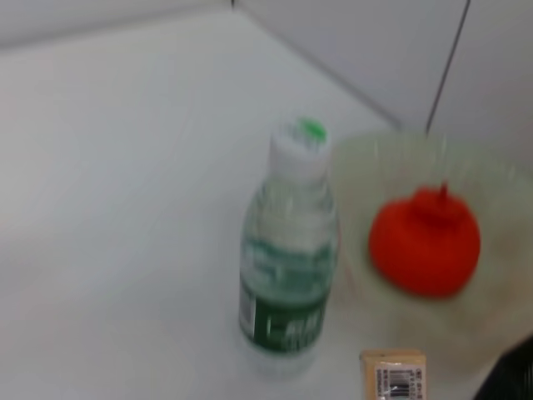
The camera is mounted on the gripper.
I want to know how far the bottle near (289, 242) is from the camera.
Estimated at 10.8 in.
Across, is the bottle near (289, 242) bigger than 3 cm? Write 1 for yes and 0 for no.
1
